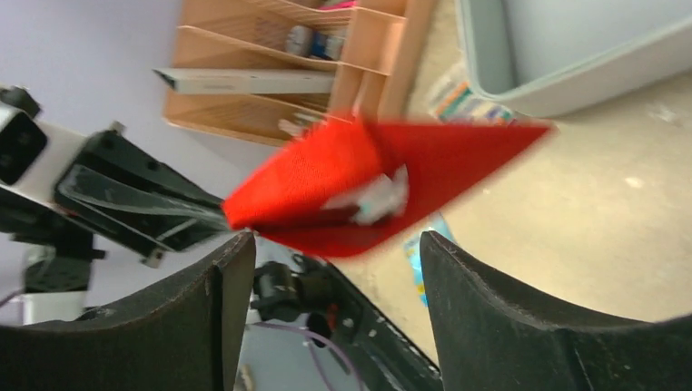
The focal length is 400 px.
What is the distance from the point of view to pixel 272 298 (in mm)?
601

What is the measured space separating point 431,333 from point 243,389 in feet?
1.973

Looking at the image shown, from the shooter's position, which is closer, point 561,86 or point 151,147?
point 561,86

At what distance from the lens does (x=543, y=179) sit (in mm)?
417

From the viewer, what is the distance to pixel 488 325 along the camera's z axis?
0.079 meters

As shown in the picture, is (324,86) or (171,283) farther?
(324,86)

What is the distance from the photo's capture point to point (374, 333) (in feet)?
1.969

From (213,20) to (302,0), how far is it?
0.180 m

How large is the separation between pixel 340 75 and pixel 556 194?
34.1 cm

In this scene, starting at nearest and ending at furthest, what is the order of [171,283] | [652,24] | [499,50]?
1. [171,283]
2. [652,24]
3. [499,50]

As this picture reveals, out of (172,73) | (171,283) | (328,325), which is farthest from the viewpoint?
(328,325)

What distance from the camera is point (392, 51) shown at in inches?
23.39

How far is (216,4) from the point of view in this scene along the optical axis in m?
0.697

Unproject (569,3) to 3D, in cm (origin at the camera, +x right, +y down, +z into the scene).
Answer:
(22.9, -19.7, 40.3)

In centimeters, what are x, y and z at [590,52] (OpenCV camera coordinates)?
(23.9, -14.0, 38.4)

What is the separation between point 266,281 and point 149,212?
361 millimetres

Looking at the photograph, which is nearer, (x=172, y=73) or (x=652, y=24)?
(x=652, y=24)

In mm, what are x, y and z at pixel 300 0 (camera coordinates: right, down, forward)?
(-90, -382, 768)

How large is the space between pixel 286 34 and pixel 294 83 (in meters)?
0.245

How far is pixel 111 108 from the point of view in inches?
26.82

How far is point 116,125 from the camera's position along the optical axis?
0.987ft

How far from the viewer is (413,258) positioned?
1.786 ft

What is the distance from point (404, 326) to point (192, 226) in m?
0.364
